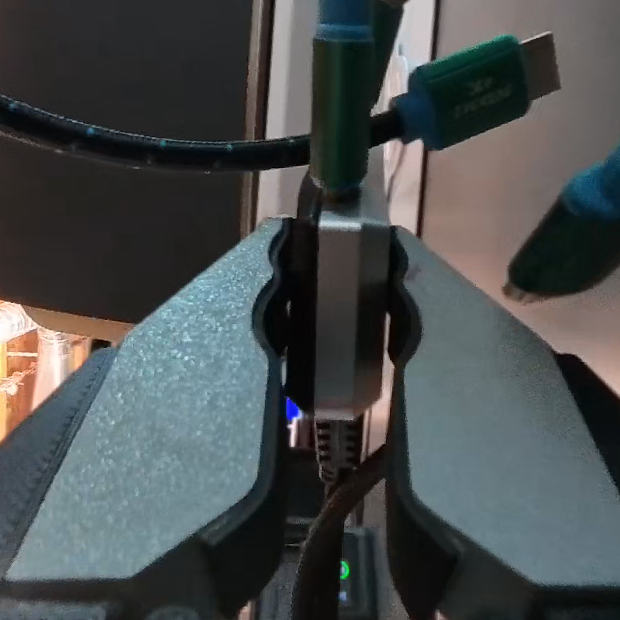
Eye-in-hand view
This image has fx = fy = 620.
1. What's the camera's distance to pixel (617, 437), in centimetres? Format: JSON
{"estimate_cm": 7.9}
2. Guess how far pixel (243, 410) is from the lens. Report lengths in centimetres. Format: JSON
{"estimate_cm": 8.5}
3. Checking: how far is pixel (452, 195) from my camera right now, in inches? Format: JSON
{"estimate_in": 12.4}
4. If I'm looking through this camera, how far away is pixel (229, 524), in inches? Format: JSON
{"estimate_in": 2.8}
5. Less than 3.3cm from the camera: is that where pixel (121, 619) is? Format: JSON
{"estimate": false}
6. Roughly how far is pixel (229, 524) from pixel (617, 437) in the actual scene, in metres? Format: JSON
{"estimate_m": 0.050}
